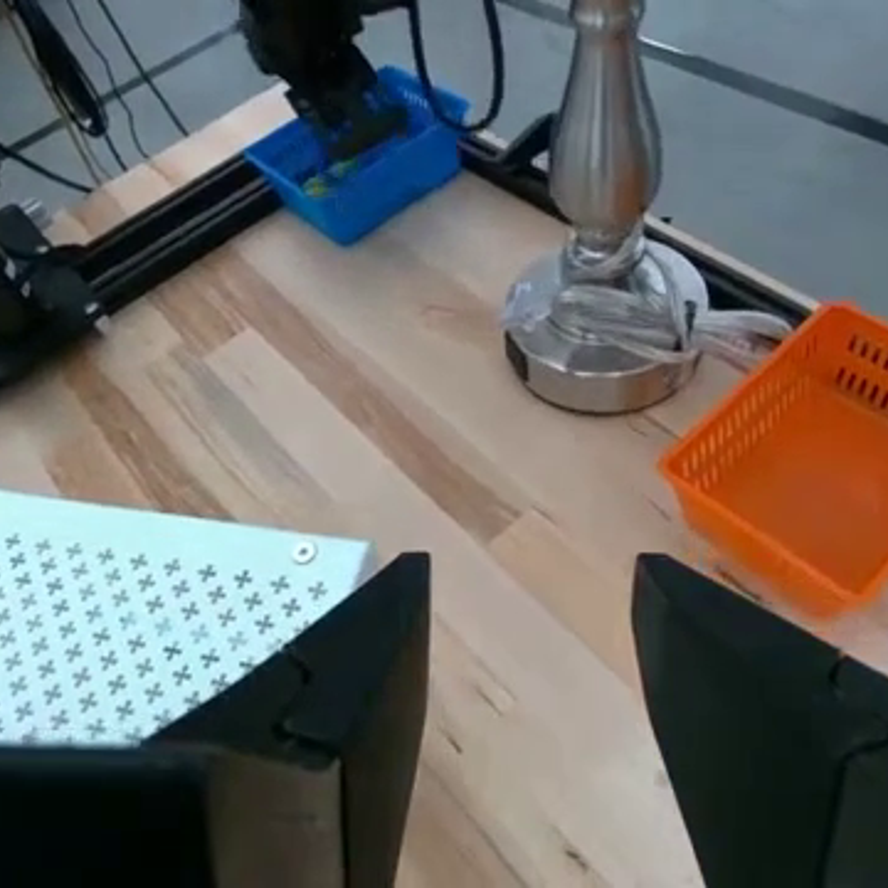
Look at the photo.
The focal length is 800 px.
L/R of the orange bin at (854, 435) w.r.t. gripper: right
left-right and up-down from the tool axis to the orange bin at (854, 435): 0.213 m right / 0.095 m down
